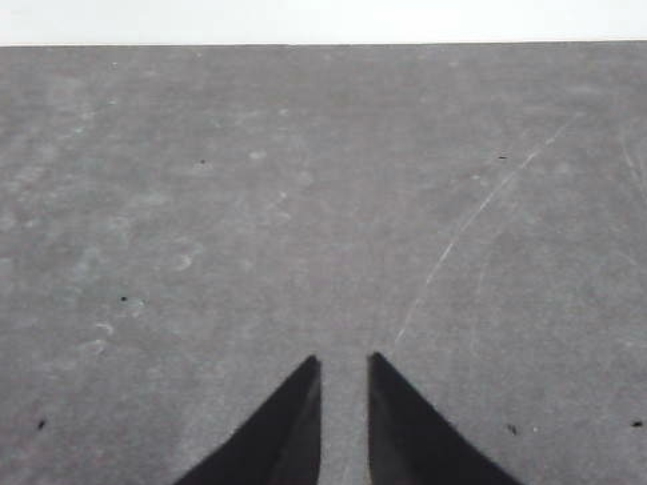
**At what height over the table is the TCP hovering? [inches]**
4.6 inches.

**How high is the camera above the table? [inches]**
8.3 inches.

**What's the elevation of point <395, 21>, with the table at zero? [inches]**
1.1 inches.

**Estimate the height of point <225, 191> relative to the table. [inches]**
0.0 inches.

